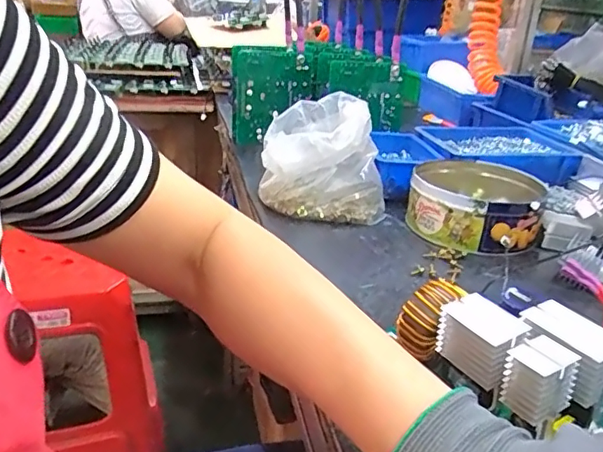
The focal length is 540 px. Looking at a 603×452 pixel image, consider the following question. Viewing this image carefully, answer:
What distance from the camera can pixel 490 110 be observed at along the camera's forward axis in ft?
3.26

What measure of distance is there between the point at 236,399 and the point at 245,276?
3.962ft

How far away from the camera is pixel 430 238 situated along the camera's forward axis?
1.976 feet

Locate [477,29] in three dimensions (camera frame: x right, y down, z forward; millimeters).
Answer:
(379, -423, 1168)

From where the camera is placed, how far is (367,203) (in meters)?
0.67

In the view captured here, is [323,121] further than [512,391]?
Yes

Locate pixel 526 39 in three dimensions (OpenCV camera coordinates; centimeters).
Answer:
(48.8, -40.4, 117.6)

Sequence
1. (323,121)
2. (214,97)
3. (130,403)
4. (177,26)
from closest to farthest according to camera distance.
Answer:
(323,121), (130,403), (214,97), (177,26)

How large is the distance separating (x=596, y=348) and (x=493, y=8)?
3.355 feet

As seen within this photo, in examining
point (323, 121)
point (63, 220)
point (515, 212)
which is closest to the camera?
point (63, 220)

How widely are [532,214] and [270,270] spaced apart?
35.0 cm

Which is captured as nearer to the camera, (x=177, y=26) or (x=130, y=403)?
(x=130, y=403)

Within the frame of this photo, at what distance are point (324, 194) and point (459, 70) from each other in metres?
0.76

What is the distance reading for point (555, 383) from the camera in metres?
0.29

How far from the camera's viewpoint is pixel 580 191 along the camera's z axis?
2.293ft

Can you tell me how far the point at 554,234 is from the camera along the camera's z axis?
1.945ft

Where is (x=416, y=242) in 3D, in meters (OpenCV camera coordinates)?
(0.128, 0.018, 0.604)

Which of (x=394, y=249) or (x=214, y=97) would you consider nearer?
(x=394, y=249)

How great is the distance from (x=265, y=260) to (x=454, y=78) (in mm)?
1058

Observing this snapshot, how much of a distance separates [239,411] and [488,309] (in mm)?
1198

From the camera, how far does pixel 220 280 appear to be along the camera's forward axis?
336 millimetres

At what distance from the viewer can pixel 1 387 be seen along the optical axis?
228mm

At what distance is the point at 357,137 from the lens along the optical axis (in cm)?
62.9
